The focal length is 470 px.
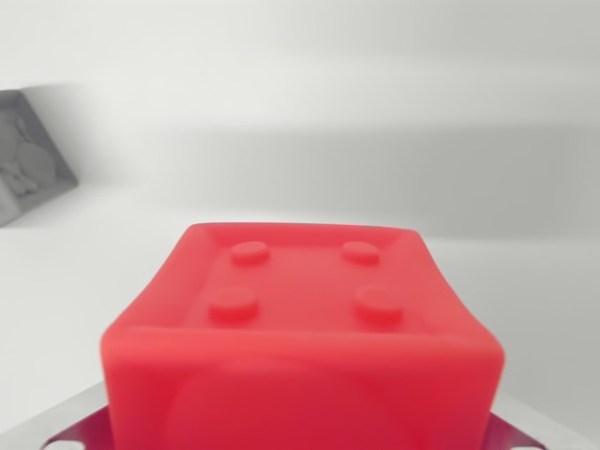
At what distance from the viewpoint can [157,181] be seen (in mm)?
248

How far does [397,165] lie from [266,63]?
83 mm

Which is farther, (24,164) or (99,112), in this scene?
(99,112)

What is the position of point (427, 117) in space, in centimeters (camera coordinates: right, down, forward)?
(6.1, -5.4, 23.8)

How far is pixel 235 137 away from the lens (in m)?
0.241

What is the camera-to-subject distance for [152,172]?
24.7 centimetres

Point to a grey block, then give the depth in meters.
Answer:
(28, 154), 0.222 meters

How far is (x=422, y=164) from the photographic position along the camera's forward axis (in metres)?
0.245

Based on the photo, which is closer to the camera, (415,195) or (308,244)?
(308,244)

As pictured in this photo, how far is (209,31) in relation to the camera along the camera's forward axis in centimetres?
22.7

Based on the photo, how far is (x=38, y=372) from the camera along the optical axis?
0.282 metres

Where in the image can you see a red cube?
(302, 337)

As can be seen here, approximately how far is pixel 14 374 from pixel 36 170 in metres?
0.137

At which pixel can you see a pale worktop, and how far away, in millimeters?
(83, 281), 265 millimeters

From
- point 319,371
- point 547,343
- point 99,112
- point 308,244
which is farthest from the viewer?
point 547,343

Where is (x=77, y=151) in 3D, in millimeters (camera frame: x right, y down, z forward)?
(-117, -38, 244)

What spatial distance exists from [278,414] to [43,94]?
229 millimetres

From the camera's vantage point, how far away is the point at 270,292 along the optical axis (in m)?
0.079

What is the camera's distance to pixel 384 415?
0.230 feet

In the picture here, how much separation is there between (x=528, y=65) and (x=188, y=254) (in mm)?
208
